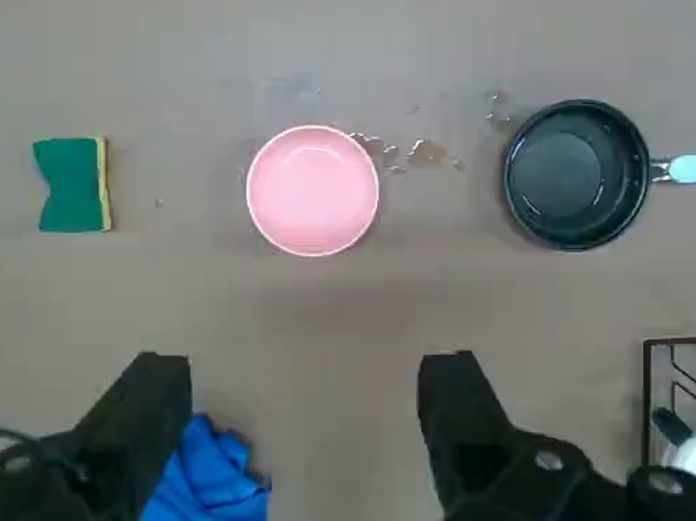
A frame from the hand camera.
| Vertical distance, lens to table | 23.5 inches. |
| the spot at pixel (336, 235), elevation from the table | 0.9 inches. |
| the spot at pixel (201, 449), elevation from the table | 1.6 inches. |
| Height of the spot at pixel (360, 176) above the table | 0.9 inches. |
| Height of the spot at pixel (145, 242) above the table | 0.0 inches. |
